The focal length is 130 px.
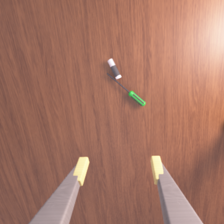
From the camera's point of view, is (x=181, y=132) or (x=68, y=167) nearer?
(x=181, y=132)

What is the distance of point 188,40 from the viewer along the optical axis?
0.286 m

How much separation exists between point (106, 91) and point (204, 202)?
0.491 meters

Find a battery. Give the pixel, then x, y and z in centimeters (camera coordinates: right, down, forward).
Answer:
(114, 69), at (0.8, -10.8, 32.3)

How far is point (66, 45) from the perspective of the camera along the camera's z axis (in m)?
0.344

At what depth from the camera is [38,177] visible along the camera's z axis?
47.7 centimetres

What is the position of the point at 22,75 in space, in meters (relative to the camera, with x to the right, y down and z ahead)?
(-0.238, -0.100, 0.387)

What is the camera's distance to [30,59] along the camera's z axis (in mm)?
371

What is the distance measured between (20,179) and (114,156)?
1.107 feet

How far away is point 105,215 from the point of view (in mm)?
479

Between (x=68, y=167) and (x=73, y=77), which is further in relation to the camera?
(x=68, y=167)

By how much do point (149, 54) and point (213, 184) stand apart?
45.0 centimetres

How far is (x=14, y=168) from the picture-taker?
0.482 m

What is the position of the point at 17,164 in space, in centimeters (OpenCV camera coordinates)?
(-30.3, 17.2, 47.6)

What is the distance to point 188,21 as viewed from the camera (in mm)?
276

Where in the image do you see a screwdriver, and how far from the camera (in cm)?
(132,94), 33.0 cm

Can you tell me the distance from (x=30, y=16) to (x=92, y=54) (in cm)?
17.0

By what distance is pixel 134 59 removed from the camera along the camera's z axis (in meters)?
0.321
